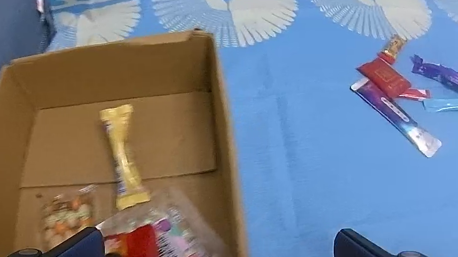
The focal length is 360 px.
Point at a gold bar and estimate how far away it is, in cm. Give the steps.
Location: (122, 156)
Opposite edges: (115, 107), (134, 206)
Apparent span = √((134 - 115)² + (206 - 107)²) = 101 px
Actual span ≈ 11.9 cm
Depth = focal length · actual span / apparent span = 360 · 11.9 / 101 = 42.4 cm
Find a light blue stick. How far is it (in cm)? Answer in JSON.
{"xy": [450, 104], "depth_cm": 48.1}
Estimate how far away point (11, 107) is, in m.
0.402
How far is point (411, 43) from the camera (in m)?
0.556
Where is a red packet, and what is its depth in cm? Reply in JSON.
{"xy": [383, 76], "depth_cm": 51.1}
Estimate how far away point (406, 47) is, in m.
0.550
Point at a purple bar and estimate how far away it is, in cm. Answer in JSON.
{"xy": [443, 73], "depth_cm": 49.4}
